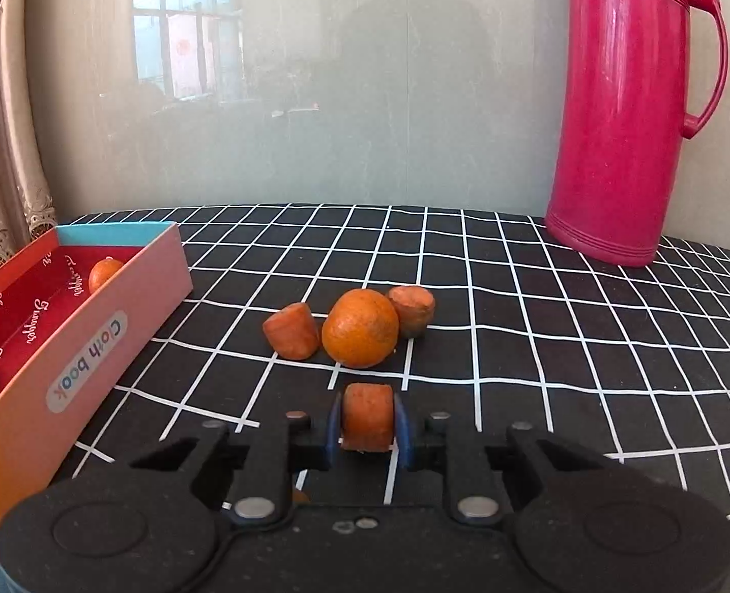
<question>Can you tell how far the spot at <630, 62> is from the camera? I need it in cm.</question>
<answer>Roughly 21.0 centimetres from the viewpoint.</answer>
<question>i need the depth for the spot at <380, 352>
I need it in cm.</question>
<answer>About 18.6 centimetres.</answer>
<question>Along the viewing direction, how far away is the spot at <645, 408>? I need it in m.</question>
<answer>0.161 metres from the camera.</answer>
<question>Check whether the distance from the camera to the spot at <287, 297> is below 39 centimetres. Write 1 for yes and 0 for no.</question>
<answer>1</answer>
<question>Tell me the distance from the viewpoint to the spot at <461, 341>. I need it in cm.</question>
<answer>Its depth is about 21.6 centimetres.</answer>
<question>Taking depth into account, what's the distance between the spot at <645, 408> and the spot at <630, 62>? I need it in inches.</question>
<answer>Best guess: 10.6 inches.</answer>
